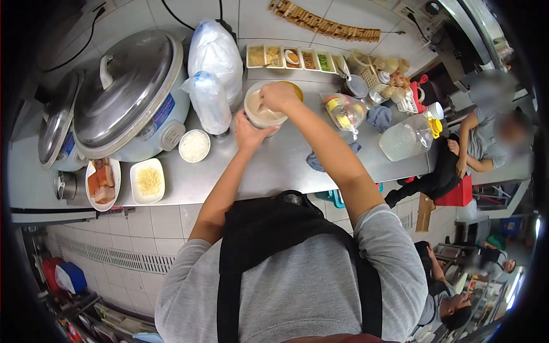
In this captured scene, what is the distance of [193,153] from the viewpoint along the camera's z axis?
0.498 metres

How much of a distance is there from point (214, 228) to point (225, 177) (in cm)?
13.2

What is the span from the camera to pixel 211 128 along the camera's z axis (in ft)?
1.502

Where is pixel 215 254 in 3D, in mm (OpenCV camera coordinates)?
(-93, 123, 230)

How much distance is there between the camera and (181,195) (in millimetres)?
525

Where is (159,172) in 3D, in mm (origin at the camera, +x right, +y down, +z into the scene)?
(-415, 4, 512)

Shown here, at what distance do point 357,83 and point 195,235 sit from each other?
78.2cm

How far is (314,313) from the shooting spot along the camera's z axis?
136 millimetres

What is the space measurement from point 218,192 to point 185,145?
217 millimetres

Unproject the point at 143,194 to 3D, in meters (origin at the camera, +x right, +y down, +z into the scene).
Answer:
(-0.477, 0.079, 0.484)

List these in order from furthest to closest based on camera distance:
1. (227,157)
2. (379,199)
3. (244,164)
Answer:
(227,157) → (244,164) → (379,199)

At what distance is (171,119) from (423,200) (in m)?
2.597

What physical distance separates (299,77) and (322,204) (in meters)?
0.923

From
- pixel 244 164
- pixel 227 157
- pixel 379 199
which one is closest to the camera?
pixel 379 199

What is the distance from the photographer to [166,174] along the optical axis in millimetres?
505

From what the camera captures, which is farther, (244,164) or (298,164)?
(298,164)

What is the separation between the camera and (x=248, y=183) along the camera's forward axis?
0.587 meters

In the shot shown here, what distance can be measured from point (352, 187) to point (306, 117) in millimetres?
167

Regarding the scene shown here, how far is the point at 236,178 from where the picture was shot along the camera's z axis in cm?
42.4

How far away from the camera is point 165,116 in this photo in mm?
386

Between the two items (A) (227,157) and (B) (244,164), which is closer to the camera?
(B) (244,164)

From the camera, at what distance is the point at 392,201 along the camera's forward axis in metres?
1.137
